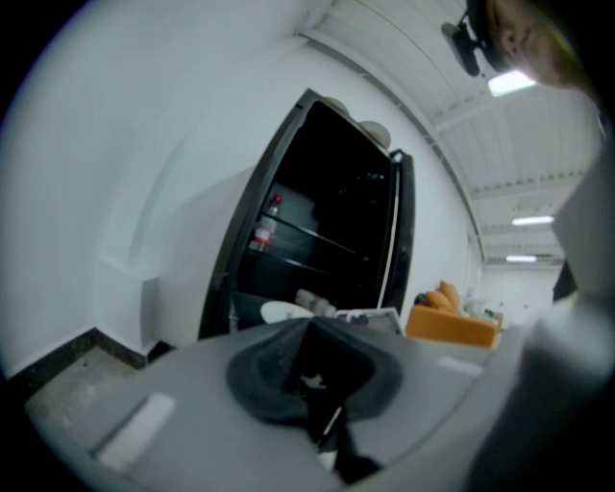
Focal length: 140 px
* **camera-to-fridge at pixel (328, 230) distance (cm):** 60.0
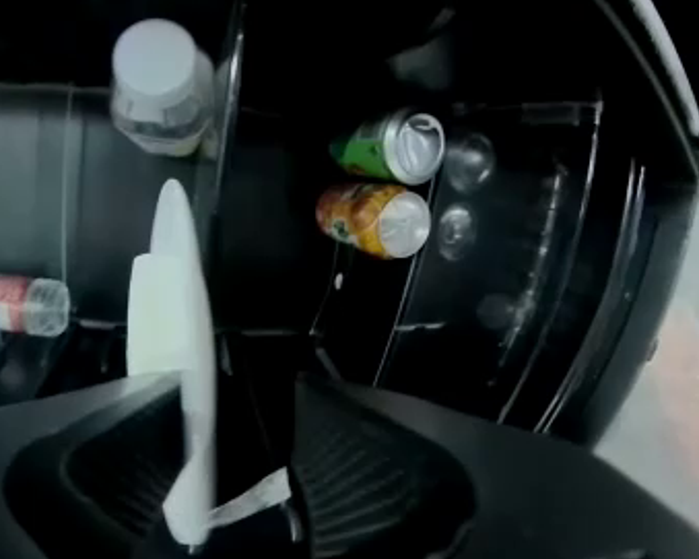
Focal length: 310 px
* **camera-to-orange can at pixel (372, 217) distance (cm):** 25.0
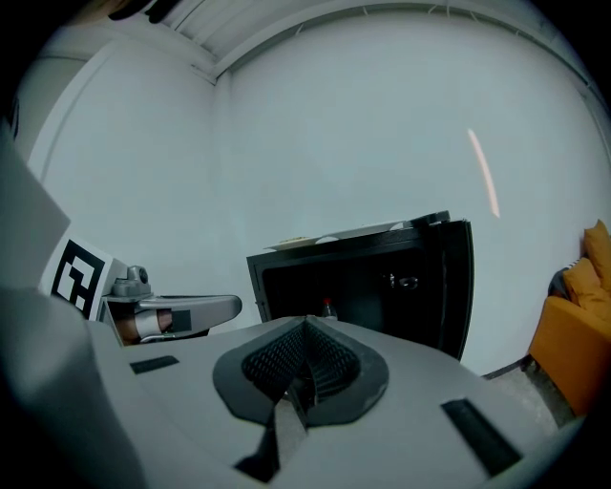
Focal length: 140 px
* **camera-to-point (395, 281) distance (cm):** 25.4
